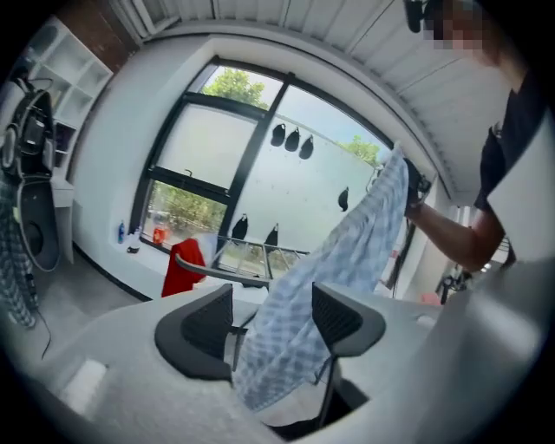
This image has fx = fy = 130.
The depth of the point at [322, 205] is 128.7 cm.
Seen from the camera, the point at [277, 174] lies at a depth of 117.6 cm.
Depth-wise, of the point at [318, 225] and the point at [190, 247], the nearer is the point at [190, 247].
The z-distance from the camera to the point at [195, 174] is 102.5 cm.
